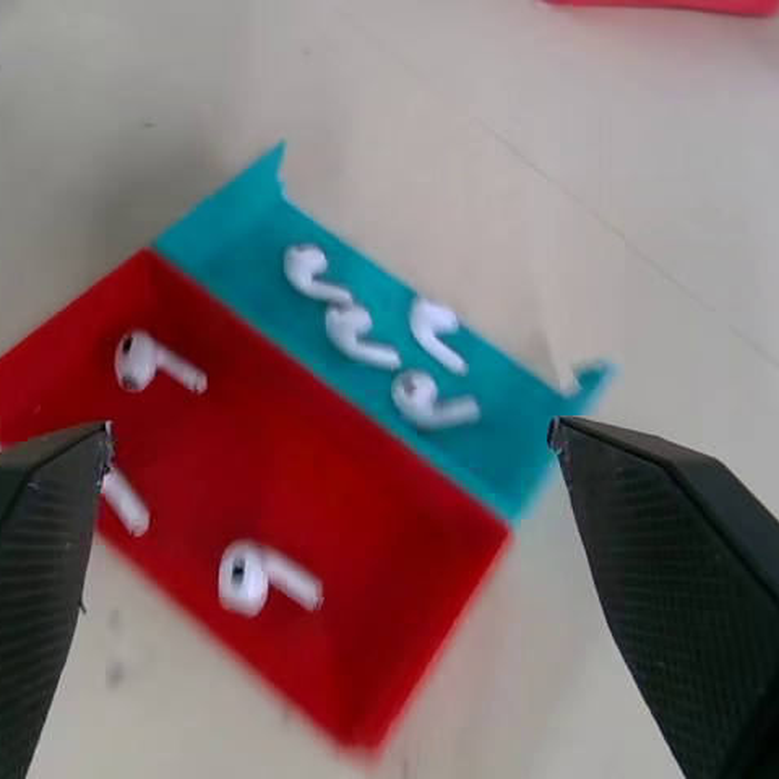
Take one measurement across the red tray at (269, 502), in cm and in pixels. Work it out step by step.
Real size: about 15.4 cm
Opposite edges: (54, 318), (438, 647)
Size in pixels = sqrt((438 - 54)^2 + (647 - 318)^2) = 506 px
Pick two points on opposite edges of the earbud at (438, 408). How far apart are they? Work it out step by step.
Real size: about 2.9 cm
Opposite edges: (394, 384), (465, 423)
Size in pixels = sqrt((465 - 394)^2 + (423 - 384)^2) = 81 px
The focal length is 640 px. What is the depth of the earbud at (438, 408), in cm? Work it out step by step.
Distance = focal length * real size / size in pixels = 640 * 2.9 / 81 = 22.9 cm
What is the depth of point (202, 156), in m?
0.279
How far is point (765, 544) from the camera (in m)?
0.063
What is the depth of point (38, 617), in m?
0.074
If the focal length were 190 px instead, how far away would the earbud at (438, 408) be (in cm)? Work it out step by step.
Distance = focal length * real size / size in pixels = 190 * 2.9 / 81 = 6.8 cm
